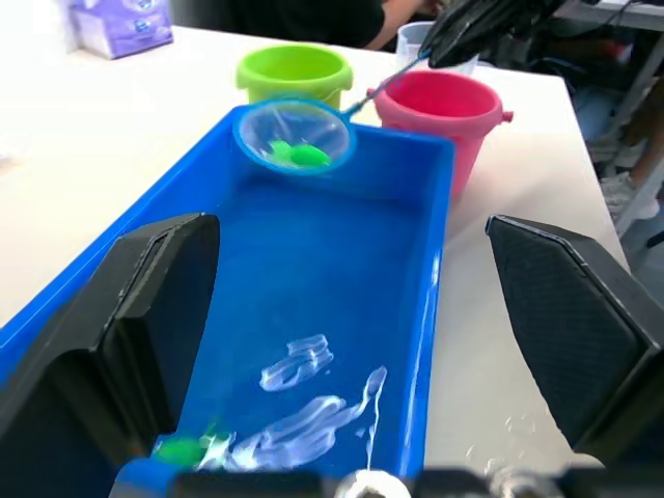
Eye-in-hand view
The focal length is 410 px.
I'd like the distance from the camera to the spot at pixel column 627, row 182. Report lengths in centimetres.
126.9
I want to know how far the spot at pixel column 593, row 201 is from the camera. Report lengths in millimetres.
402
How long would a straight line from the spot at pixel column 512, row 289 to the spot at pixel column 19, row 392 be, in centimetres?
8.8
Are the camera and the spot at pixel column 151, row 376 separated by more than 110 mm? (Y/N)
N.
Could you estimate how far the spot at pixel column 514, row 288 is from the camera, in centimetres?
8.8
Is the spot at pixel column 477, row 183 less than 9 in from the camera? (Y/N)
N.
